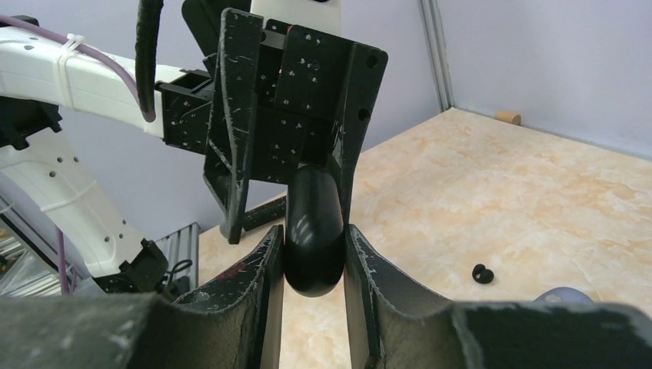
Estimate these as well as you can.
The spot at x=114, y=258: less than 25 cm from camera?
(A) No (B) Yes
A
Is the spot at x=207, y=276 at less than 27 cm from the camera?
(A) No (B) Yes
A
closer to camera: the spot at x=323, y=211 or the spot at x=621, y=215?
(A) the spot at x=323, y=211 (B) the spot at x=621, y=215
A
